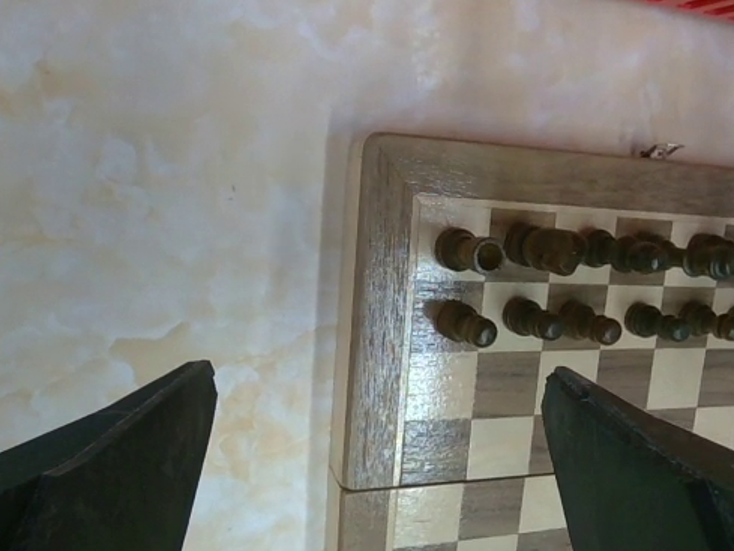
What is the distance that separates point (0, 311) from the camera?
21.6 centimetres

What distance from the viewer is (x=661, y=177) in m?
0.259

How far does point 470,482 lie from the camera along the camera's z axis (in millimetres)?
253

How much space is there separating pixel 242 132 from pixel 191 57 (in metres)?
0.032

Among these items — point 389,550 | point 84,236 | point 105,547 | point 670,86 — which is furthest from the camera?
point 670,86

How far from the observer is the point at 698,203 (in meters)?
0.266

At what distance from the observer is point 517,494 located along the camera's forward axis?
26.0 centimetres

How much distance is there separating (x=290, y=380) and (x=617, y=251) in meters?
0.143

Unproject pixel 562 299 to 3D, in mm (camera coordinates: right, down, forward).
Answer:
(84, 11, 253)

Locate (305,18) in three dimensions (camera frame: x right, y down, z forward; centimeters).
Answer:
(-2.4, -9.9, 23.2)

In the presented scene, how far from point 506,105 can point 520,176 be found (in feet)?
0.132

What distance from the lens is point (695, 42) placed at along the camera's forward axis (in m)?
0.283

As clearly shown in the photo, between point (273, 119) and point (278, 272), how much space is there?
61mm

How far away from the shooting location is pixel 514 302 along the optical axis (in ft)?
0.799

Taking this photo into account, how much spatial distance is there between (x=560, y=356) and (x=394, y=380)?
78 millimetres

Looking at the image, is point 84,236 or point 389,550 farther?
point 389,550

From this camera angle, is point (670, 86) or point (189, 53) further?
point (670, 86)

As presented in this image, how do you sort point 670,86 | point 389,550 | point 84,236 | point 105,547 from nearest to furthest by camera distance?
point 105,547 < point 84,236 < point 389,550 < point 670,86

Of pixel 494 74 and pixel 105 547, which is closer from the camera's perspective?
pixel 105 547

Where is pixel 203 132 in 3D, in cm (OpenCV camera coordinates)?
(-6.3, -5.4, 22.8)

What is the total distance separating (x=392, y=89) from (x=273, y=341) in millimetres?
116

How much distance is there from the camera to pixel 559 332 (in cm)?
22.3

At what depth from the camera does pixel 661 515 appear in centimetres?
8.3
